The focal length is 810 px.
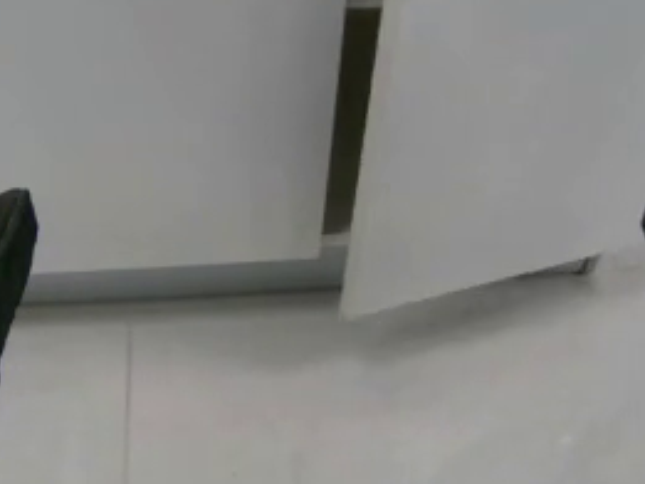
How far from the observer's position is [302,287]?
37.35 inches

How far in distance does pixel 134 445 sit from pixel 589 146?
541mm

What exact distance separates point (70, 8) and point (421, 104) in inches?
12.20

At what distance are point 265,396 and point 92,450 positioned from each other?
186 millimetres

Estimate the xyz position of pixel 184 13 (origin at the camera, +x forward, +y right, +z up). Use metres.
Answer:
(0.643, -0.112, 0.182)

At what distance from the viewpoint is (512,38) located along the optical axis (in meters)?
0.700

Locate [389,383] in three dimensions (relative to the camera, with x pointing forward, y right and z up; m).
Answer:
(0.874, 0.071, -0.157)

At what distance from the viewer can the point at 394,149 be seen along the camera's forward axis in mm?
755

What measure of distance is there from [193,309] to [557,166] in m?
0.424

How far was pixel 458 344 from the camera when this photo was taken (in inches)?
36.16

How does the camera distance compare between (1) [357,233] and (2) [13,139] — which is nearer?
(2) [13,139]

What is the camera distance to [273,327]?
910 millimetres

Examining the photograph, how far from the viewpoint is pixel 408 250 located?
856 mm

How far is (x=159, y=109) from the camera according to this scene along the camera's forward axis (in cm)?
70.0

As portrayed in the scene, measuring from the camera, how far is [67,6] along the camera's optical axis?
0.620 metres

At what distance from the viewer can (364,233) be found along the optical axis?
828 mm

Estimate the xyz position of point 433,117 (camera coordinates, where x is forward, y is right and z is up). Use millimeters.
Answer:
(742, 100, 112)

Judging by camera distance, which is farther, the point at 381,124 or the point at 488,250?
the point at 488,250

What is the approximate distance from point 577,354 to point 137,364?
1.629 feet

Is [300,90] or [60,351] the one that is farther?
[60,351]

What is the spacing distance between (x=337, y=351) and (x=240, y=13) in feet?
1.316
